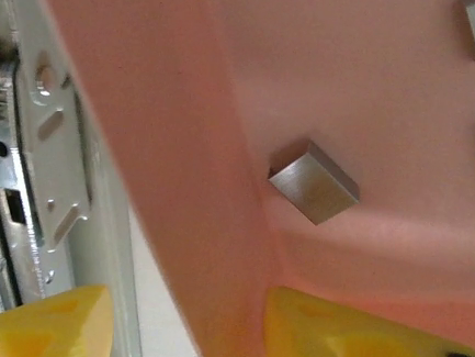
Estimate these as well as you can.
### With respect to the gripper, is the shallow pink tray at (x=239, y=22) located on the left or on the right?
Right.

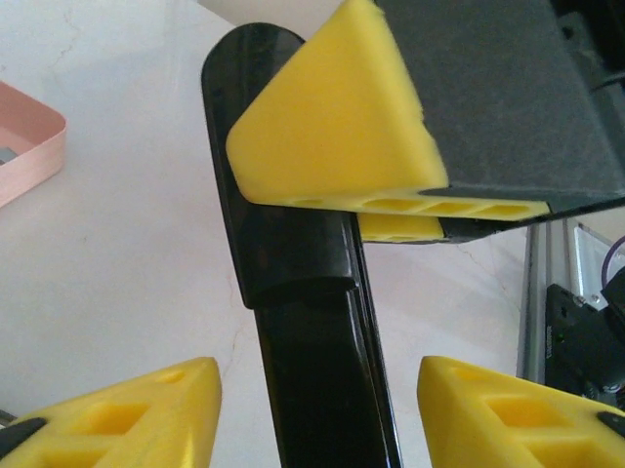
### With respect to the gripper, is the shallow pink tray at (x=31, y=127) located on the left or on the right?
Left.

